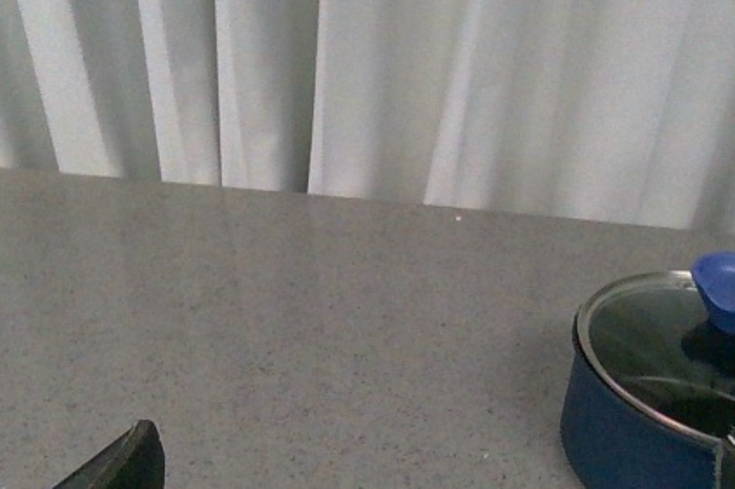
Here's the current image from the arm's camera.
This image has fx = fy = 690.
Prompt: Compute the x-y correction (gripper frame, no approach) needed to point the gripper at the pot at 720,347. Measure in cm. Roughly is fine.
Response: 19 centimeters to the right, 15 centimeters down

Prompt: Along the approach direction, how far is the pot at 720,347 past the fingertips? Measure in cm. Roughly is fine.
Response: 25 centimeters

